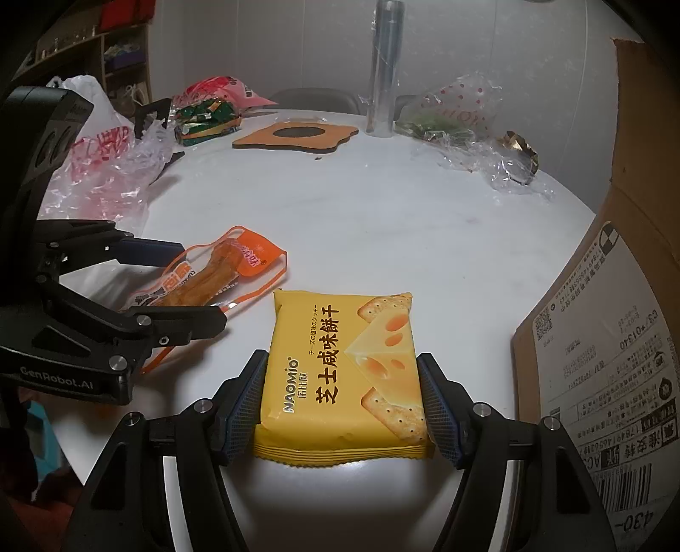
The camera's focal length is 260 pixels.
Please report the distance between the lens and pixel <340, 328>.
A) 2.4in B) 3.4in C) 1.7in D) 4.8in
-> D
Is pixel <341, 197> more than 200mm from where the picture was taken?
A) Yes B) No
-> A
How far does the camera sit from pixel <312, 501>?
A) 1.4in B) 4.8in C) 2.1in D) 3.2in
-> D
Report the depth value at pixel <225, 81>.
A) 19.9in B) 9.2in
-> A
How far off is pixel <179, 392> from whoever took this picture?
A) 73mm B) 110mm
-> B
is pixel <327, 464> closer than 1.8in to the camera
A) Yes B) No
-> B
